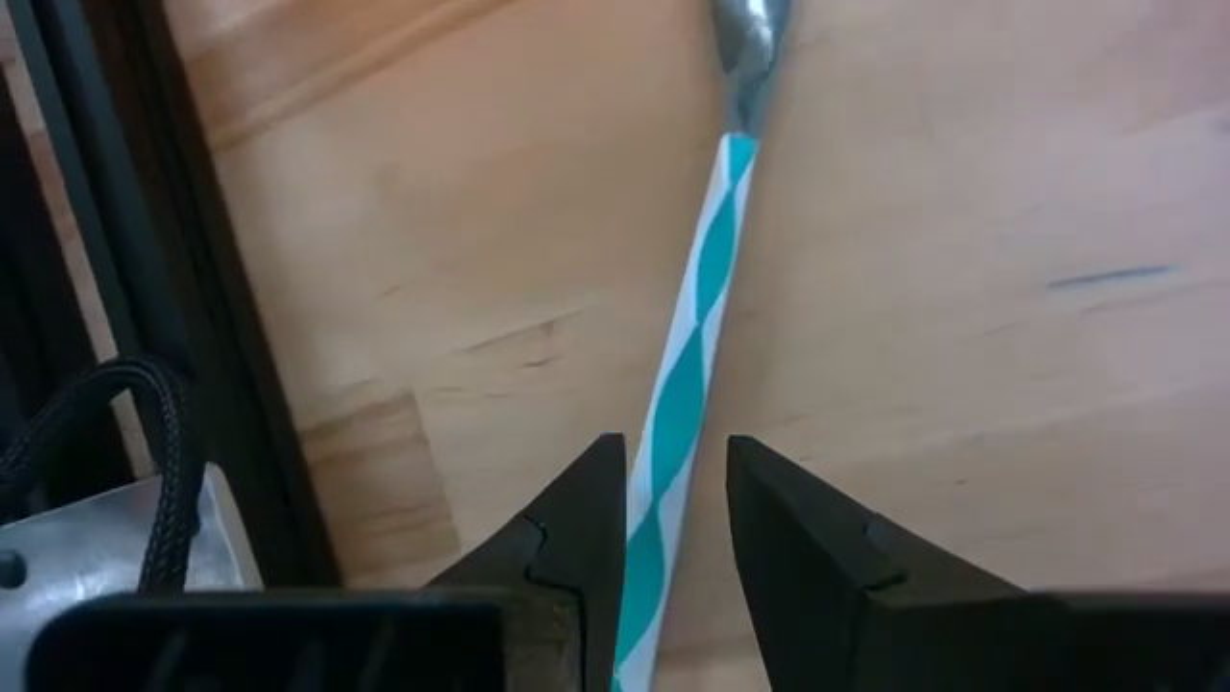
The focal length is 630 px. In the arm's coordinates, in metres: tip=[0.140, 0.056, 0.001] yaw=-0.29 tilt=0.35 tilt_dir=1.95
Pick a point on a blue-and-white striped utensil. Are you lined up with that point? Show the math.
Blue-and-white striped utensil: at (687, 385)
Going straight down, the gripper lands at: (686, 446)
Error right in the picture ≈ -0.001 m
Error up in the picture ≈ 0.012 m
Picture right, in the arm's axes = (cos(yaw), sin(yaw)) = (cos(-0.29), sin(-0.29)) = (0.958, -0.286)
Picture up, in the arm's axes = (-sin(yaw), cos(yaw)) = (0.286, 0.958)
Move = error right * picture right + error up * picture up = -0.001 * (0.958, -0.286) + 0.012 * (0.286, 0.958) = (0.002, 0.012) m
Goal = tip + move = (0.140, 0.056) + (0.002, 0.012) = (0.142, 0.068) m
Distance to move = sqrt(0.002^2 + 0.012^2) = 0.012 m
Lined up (within 0.02 m)? 0.012 < 0.02, so yes
